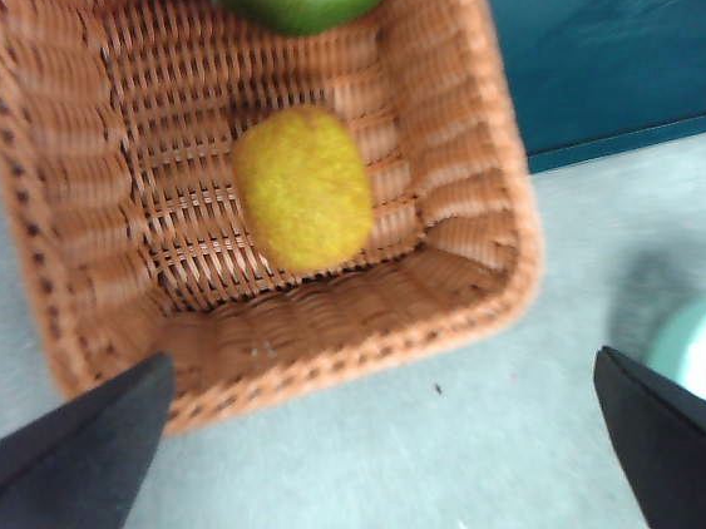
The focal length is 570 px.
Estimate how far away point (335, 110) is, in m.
0.281
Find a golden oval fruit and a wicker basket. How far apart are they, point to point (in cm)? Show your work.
Golden oval fruit: at (304, 189), depth ≈ 22.7 cm
Wicker basket: at (478, 196), depth ≈ 25.3 cm
Gap across the image ≈ 7.4 cm
Depth gap = 25.3 − 22.7 = 2.6 cm
Distance = √(gap across the image² + depth gap²) = √(7.4² + 2.6²) = 7.8 cm
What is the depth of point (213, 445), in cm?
26.7
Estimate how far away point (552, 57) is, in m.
0.319
